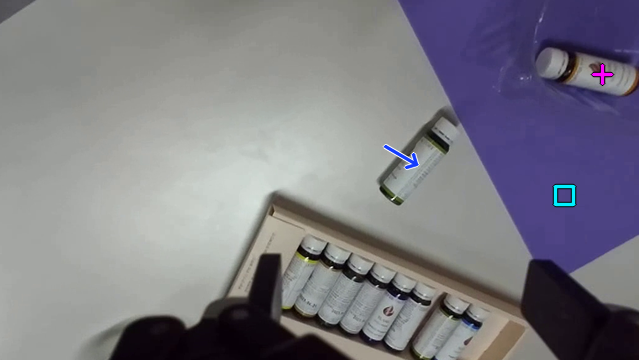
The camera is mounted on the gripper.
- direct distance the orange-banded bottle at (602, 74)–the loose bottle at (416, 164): 15.5cm.
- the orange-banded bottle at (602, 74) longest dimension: 8.3cm.
